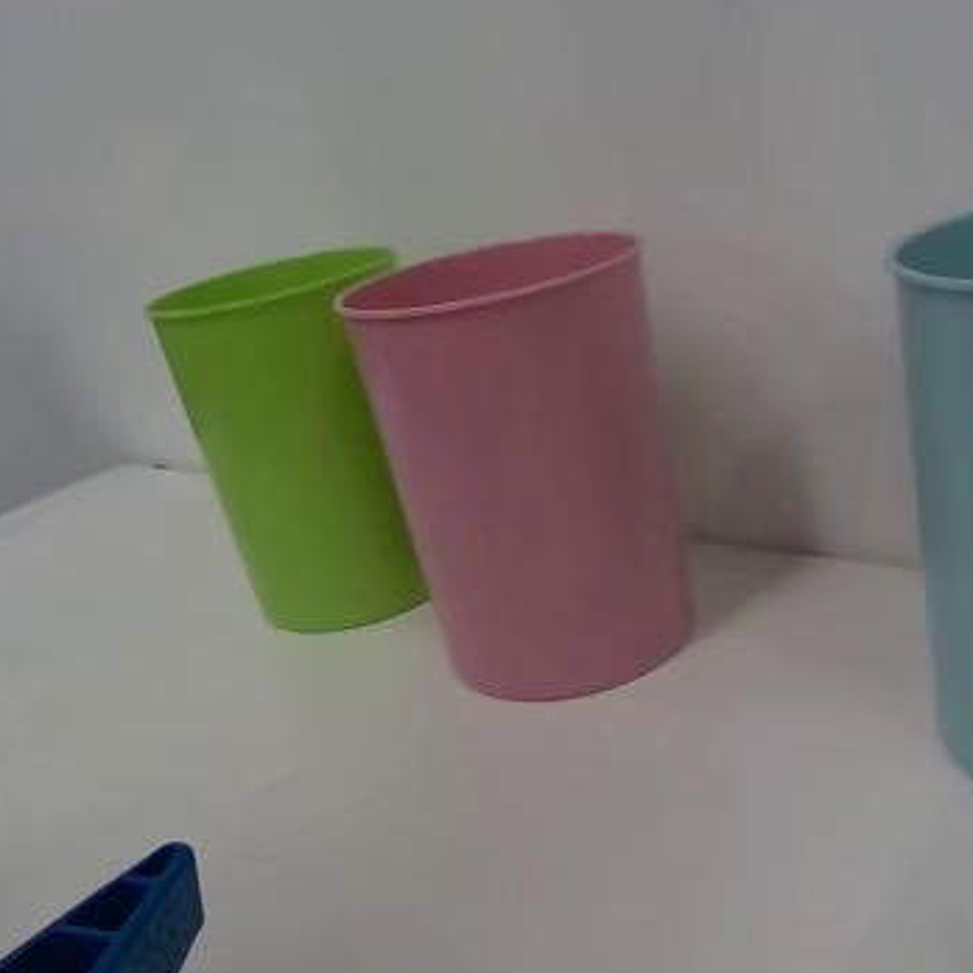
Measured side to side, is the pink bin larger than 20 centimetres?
No
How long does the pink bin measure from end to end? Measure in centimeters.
26.9 centimetres
